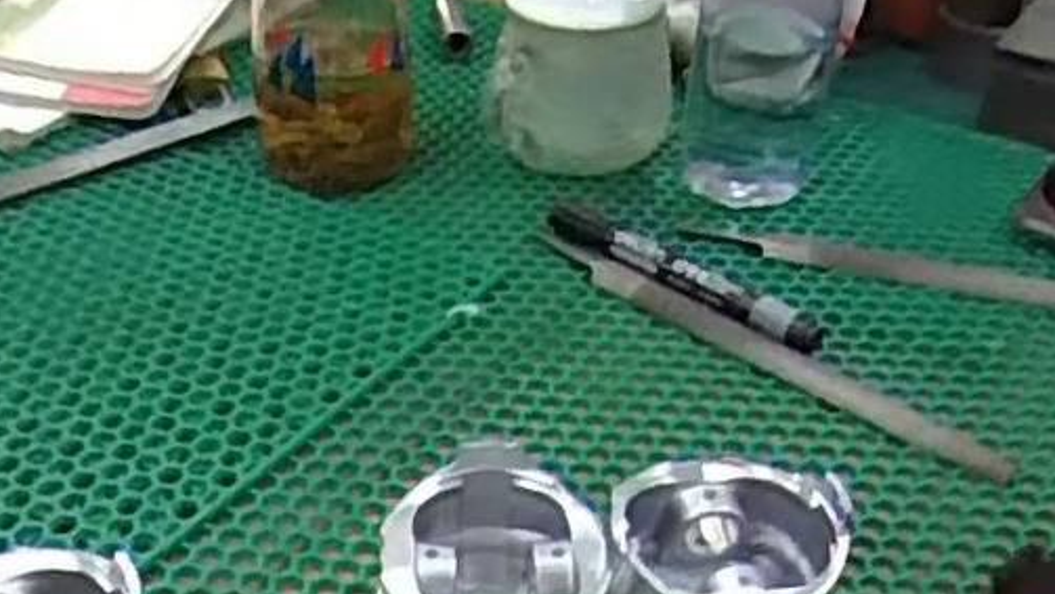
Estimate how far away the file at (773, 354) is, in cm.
56.2
